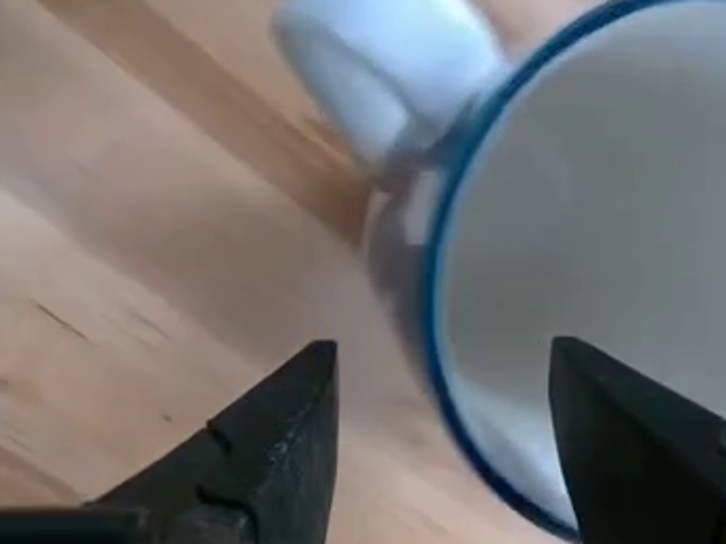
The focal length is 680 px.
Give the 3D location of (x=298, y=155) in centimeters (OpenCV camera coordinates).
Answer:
(-1.8, -3.2, 18.8)

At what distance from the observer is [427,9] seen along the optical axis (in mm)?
107

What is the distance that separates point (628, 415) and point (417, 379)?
13.1cm

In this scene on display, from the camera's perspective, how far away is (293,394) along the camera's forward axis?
84mm

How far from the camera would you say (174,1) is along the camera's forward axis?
17.5 cm

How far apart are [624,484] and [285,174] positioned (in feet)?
0.43

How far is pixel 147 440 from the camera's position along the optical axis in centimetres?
19.4

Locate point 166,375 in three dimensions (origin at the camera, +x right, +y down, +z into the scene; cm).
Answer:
(-5.5, 2.9, 19.2)

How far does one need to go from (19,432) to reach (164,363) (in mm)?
42

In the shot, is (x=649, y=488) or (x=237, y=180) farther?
(x=237, y=180)

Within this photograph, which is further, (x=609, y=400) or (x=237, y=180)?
(x=237, y=180)

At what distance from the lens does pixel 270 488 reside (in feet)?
0.21

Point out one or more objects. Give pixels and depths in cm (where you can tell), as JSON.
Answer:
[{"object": "blue-rimmed white patterned mug", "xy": [666, 231]}, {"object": "handle", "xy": [377, 26], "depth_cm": 10.6}]

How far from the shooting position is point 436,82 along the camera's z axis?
4.29 inches

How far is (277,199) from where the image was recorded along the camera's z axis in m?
0.19

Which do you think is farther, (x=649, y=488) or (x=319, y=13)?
(x=319, y=13)

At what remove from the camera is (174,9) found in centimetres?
17.5

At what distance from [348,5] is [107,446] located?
0.14 metres
